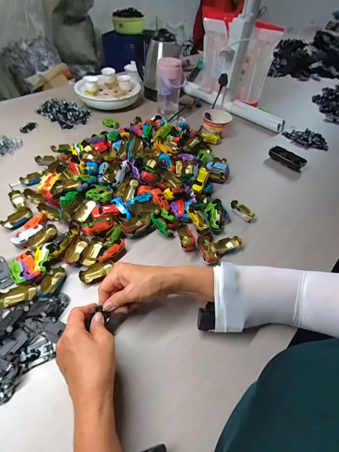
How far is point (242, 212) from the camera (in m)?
0.559
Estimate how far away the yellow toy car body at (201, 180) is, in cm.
57.6
